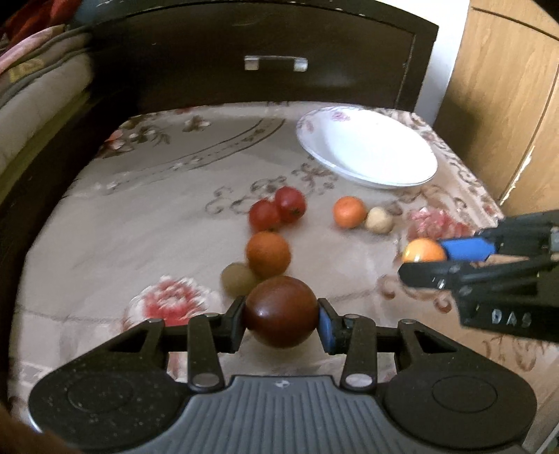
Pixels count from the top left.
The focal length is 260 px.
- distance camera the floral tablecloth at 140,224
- About 20.7 centimeters from the camera.
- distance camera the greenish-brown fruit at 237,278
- About 16.8 centimeters from the camera.
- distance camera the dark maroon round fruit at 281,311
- About 11.6 centimeters from the camera.
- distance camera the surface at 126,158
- About 26.6 centimeters from the camera.
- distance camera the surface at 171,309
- About 16.6 centimeters from the camera.
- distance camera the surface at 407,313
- About 17.7 centimeters from the camera.
